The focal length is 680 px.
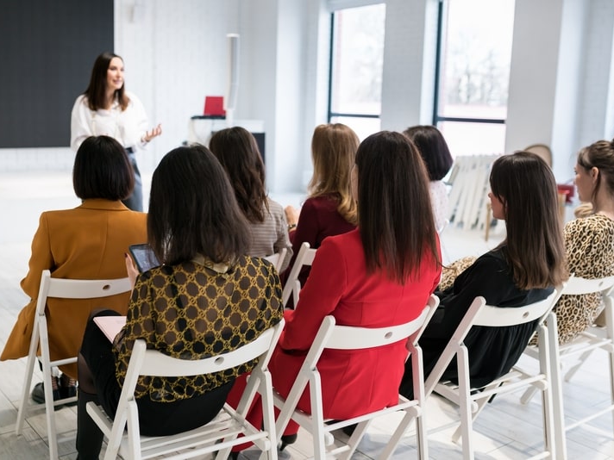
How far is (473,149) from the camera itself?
8.08m

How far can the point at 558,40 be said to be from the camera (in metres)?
6.35

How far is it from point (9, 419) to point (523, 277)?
2041mm

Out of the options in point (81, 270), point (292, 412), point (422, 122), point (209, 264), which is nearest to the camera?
point (209, 264)

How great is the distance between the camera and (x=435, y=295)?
2.24m

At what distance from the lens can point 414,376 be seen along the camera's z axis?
211 centimetres

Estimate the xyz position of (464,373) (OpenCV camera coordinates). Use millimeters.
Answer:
(488, 445, 2123)

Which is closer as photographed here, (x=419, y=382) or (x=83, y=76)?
(x=419, y=382)

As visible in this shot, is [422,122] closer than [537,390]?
No

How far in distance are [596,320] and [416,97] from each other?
18.5 ft

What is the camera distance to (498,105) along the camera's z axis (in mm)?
7715

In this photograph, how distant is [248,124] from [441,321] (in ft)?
24.2

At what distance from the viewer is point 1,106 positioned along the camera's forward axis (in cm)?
793

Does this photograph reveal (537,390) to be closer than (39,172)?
Yes

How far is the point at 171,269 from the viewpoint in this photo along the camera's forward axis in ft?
5.40

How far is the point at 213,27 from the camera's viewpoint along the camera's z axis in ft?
31.8

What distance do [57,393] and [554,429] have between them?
1.96 meters

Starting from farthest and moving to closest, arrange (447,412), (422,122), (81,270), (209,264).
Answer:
(422,122)
(447,412)
(81,270)
(209,264)

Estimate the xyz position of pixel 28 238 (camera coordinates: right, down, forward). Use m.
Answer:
(-2.63, 0.08, 6.45)

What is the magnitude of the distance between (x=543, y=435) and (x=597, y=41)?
499cm

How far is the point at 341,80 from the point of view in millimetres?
9703

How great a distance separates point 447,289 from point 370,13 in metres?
7.42

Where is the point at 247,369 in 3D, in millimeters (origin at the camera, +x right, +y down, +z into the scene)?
(-165, 385, 1882)
